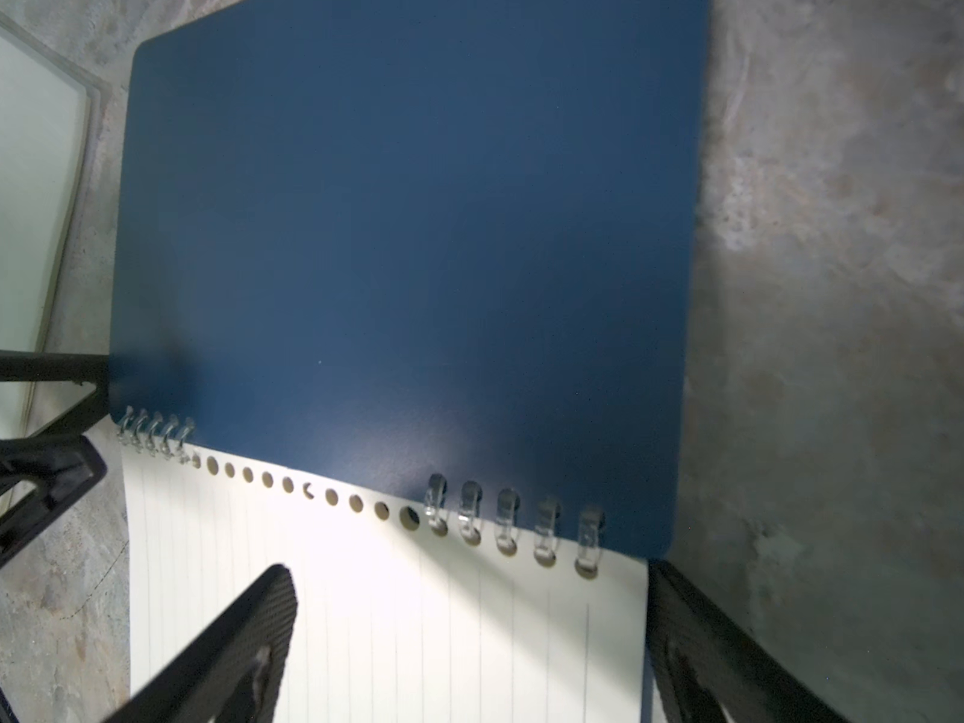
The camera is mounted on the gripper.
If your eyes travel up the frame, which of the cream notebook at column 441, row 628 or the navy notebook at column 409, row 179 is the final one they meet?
the navy notebook
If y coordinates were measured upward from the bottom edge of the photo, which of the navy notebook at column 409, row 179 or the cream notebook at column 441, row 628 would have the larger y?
the navy notebook
